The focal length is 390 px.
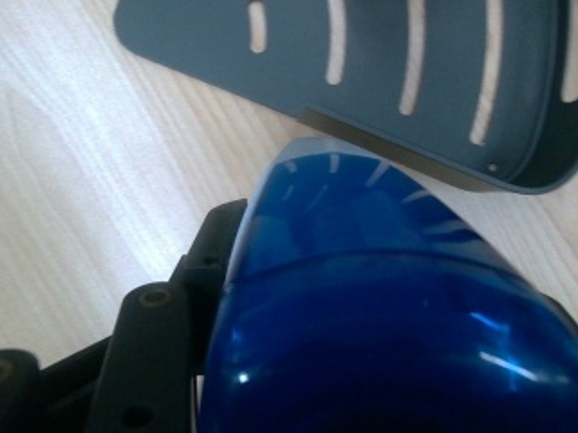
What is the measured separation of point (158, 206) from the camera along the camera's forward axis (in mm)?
200

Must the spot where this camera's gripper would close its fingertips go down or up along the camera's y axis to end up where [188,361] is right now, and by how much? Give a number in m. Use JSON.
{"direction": "down", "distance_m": 0.017}

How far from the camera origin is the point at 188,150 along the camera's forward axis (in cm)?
19.8

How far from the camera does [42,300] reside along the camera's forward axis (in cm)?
20.2

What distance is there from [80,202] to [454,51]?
206 millimetres

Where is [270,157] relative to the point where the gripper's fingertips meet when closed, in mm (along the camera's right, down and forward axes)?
(-15, -36, 89)

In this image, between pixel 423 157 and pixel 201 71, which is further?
pixel 201 71

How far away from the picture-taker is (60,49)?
19.0 cm

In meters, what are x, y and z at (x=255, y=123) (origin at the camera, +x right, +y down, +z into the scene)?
(-0.017, -0.047, 0.199)

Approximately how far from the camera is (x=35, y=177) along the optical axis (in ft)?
0.640

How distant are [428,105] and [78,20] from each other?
180 mm

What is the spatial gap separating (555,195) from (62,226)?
260 mm

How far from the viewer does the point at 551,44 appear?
0.200 metres

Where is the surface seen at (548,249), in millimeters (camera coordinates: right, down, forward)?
(140, 18, 215)

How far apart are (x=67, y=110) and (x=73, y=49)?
1.19 inches

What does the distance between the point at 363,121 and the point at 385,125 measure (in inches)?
0.45

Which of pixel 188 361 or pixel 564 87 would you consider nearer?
pixel 188 361

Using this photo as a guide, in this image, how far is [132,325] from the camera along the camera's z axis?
0.069 metres

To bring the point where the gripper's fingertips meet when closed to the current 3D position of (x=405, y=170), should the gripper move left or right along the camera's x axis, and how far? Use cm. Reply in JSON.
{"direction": "right", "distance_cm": 5.5}

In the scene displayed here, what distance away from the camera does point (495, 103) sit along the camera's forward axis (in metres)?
0.204

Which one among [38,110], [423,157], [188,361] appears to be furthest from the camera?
[38,110]

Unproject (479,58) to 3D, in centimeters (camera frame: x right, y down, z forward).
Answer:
(9.7, -8.1, 20.2)

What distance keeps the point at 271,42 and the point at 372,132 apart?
2.92 inches

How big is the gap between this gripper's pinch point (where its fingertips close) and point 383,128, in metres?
0.112

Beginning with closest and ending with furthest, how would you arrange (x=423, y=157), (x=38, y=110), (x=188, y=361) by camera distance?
(x=188, y=361) → (x=423, y=157) → (x=38, y=110)

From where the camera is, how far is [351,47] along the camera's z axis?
197 mm
